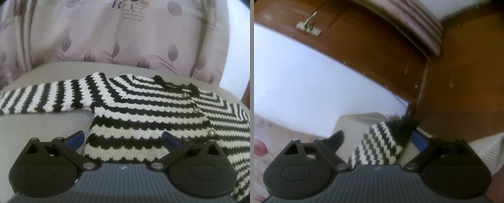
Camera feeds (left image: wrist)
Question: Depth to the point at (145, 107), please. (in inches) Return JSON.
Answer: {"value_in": 9.5}

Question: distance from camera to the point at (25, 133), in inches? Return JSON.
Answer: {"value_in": 5.6}

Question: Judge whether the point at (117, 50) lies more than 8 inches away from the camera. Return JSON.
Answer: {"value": true}

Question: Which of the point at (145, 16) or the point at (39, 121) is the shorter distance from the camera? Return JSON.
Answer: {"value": "point at (39, 121)"}

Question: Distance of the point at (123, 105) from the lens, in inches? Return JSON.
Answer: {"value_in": 9.4}

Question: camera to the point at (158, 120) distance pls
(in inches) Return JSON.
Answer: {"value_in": 8.2}

